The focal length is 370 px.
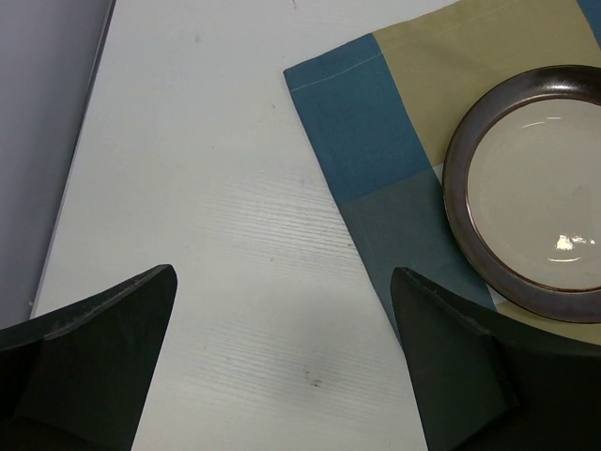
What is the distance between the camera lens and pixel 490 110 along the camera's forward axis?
1.065 ft

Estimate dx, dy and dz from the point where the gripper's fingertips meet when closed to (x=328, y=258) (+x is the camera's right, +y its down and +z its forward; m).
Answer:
(0.035, 0.009, 0.194)

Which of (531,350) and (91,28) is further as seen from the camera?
(91,28)

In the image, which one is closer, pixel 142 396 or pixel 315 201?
pixel 142 396

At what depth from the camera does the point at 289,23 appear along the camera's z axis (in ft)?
1.230

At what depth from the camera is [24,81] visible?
342 millimetres

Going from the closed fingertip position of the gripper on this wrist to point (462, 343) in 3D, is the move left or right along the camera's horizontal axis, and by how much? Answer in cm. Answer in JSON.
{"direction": "right", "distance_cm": 4.5}

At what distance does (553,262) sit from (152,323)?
335mm

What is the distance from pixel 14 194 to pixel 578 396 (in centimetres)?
44.1

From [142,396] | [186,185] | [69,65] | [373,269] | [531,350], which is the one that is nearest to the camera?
[531,350]

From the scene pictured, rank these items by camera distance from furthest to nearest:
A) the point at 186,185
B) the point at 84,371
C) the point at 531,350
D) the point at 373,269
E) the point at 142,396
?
the point at 186,185 → the point at 373,269 → the point at 142,396 → the point at 84,371 → the point at 531,350

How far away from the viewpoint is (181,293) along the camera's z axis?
351mm

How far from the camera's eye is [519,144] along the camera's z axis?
0.332 meters

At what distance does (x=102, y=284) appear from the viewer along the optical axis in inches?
14.08

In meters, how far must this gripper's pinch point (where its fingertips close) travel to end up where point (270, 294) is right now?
0.200

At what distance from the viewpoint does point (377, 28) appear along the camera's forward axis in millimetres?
367

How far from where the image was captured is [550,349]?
6.3 cm

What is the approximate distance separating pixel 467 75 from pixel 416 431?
334 mm

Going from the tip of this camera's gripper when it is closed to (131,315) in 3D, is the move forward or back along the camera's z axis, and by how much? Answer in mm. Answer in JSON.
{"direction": "back", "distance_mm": 39}

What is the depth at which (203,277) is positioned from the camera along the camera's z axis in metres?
0.351

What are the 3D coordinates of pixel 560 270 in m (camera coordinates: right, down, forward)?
(0.230, 0.034, 0.316)

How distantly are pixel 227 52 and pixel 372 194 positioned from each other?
8.23 inches

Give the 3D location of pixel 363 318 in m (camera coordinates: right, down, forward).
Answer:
(0.061, 0.080, 0.335)

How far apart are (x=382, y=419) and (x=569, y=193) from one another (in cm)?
26.2

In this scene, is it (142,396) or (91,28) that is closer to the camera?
(142,396)

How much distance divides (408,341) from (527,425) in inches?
2.43

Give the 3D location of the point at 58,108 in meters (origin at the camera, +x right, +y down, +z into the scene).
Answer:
(-0.252, -0.130, 0.385)
